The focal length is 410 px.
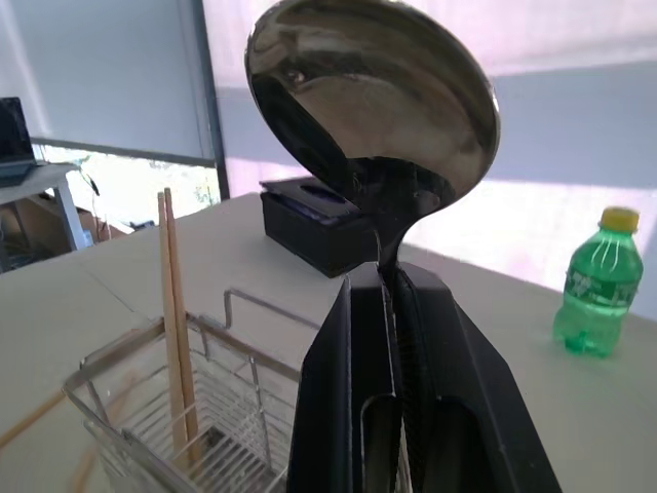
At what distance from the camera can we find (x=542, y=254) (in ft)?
2.579

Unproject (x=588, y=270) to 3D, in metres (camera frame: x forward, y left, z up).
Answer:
(0.408, -0.271, -0.026)

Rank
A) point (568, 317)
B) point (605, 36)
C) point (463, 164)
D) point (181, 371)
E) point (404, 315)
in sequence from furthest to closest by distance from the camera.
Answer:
point (605, 36), point (568, 317), point (181, 371), point (463, 164), point (404, 315)

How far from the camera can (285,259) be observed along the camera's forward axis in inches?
25.80

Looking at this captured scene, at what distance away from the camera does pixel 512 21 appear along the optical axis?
0.670 m

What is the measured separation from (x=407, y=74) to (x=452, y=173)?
2.6 centimetres

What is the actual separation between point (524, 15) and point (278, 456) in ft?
2.419

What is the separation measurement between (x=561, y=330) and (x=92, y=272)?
0.649 meters

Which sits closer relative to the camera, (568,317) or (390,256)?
(390,256)

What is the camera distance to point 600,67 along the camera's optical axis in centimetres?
61.8

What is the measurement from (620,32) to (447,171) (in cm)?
70.0

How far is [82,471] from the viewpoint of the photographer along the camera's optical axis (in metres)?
0.326

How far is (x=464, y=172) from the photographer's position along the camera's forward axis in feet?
0.326

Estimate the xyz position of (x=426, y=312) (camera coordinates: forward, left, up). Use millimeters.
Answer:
(72, -18, -12)

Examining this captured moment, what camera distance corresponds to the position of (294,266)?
633 mm

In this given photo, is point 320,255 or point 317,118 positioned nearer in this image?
point 317,118

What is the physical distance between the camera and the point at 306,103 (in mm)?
102

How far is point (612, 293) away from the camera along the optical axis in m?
0.397

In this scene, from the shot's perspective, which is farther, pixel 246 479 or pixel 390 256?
pixel 246 479

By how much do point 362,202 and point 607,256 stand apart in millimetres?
403

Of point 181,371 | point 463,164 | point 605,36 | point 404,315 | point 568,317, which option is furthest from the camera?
point 605,36

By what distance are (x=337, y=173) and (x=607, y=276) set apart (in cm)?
40.6

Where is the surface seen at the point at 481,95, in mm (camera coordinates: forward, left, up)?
(90, -35, 33)
